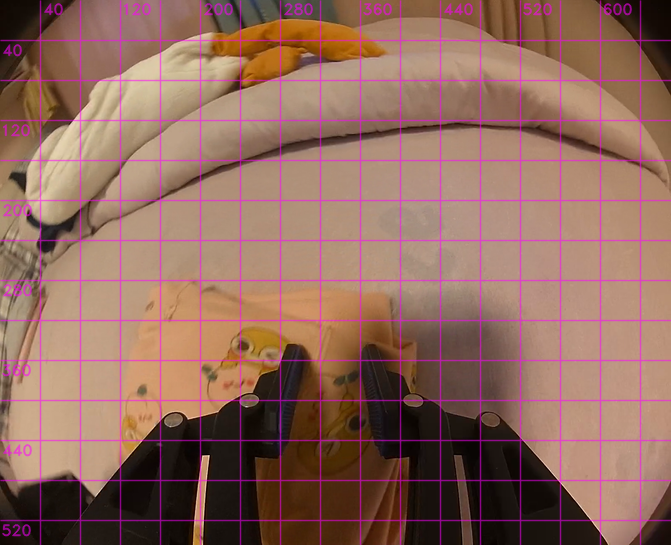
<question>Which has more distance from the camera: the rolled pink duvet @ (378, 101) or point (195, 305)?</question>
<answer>The rolled pink duvet @ (378, 101)</answer>
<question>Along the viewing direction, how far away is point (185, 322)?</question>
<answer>5.6 inches</answer>
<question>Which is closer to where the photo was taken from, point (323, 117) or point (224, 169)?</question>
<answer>Point (323, 117)</answer>
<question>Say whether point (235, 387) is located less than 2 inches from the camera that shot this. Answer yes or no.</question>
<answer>No</answer>
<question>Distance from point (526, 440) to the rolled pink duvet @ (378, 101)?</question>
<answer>11.2 inches</answer>
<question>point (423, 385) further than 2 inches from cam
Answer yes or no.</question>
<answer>Yes</answer>
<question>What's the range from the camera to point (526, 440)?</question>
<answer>2.9 inches</answer>
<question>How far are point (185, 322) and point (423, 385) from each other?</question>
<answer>5.4 inches</answer>
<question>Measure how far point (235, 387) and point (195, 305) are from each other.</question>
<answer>2.6 inches</answer>
